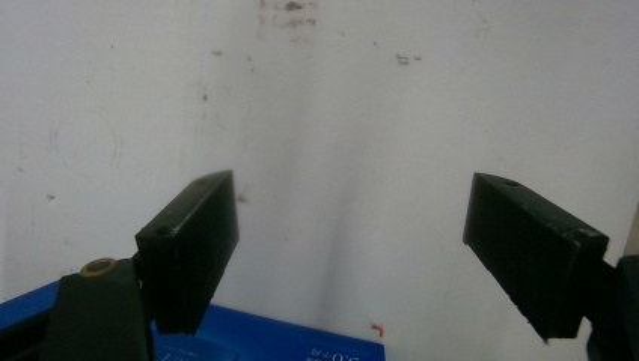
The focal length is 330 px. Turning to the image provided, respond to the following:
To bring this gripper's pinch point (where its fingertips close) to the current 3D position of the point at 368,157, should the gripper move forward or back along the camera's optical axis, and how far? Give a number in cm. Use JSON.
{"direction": "forward", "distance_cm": 10.7}

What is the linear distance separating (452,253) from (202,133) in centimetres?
19.2

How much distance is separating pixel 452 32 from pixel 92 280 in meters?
0.22

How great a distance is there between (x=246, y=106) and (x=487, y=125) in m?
0.16

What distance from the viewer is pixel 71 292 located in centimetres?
5.8

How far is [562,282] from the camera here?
0.07 metres

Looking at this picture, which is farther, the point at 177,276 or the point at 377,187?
the point at 377,187

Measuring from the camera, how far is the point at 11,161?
252mm

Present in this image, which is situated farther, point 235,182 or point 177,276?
point 235,182

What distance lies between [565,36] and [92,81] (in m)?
0.32

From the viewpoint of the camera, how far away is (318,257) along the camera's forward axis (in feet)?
0.76

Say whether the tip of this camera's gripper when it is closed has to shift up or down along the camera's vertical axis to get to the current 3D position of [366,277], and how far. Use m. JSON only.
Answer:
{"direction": "down", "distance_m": 0.060}

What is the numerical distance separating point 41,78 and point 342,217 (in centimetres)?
24.5

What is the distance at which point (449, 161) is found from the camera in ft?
0.71

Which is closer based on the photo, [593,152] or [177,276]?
[177,276]

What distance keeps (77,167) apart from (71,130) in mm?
28

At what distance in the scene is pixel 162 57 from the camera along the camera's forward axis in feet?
0.75

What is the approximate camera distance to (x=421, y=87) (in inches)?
8.35

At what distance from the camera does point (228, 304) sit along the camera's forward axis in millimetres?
243

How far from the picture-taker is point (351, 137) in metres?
0.22

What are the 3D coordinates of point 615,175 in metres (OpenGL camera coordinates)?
(0.187, 0.004, -0.206)

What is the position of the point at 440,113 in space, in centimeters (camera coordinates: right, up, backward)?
(7.9, 4.4, -21.3)

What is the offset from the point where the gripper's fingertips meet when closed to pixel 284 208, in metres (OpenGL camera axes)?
(-0.035, -0.012, -0.117)

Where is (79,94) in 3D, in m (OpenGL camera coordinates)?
(-0.178, 0.064, -0.239)

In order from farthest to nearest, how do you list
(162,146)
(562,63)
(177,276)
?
(162,146), (562,63), (177,276)

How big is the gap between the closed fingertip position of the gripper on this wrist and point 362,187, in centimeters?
11.1

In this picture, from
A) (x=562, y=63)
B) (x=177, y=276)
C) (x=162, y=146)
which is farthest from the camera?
(x=162, y=146)
